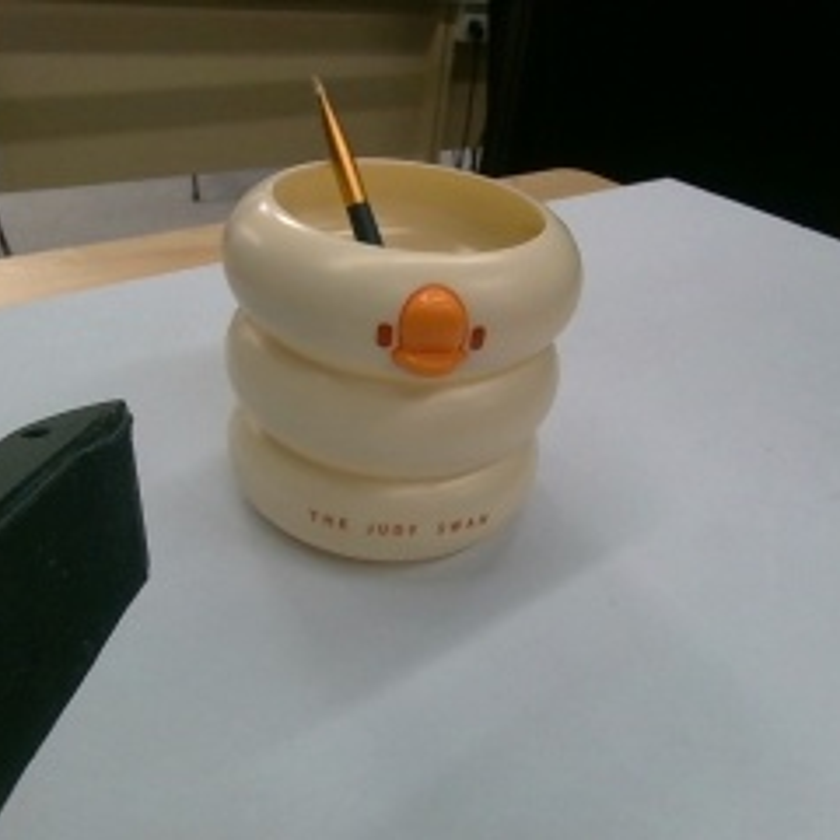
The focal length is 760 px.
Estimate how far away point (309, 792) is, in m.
0.176
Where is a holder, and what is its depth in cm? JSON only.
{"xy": [397, 372], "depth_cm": 19.1}
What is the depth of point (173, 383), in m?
0.308
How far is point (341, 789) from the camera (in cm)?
17.8
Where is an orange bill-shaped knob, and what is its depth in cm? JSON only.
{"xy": [432, 323], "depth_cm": 18.1}
